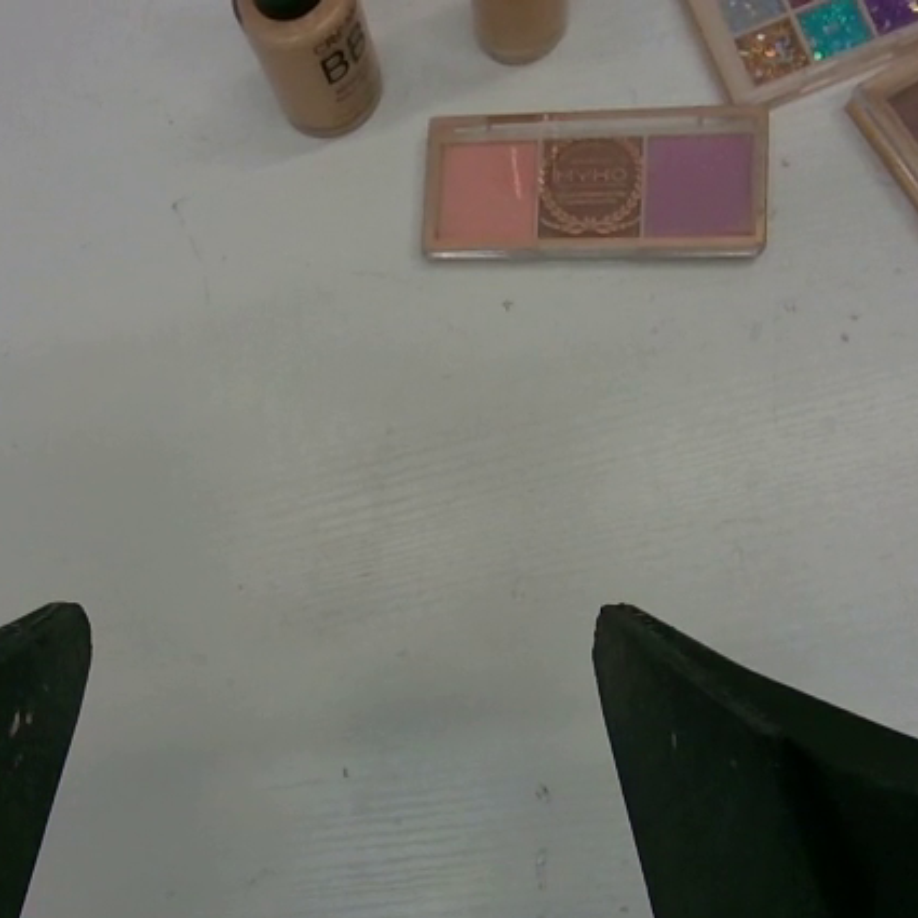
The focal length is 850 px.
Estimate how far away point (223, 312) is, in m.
0.291
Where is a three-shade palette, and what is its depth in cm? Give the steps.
Pixel: (636, 182)
Edge pixels: (425, 184), (765, 181)
Apparent span = √((765 − 425)² + (184 − 181)²) = 340 px
Actual span ≈ 10.4 cm
Distance = focal length × actual span ÷ apparent span = 850 × 10.4 ÷ 340 = 26.0 cm
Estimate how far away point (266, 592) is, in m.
0.278
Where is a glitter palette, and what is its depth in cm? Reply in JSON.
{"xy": [776, 48], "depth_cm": 25.9}
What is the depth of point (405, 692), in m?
0.266
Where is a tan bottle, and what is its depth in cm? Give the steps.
Pixel: (510, 44)
Edge pixels: (476, 32), (564, 32)
Apparent span = 564 − 476 = 88 px
Actual span ≈ 2.9 cm
Distance = focal length × actual span ÷ apparent span = 850 × 2.9 ÷ 88 = 28.0 cm
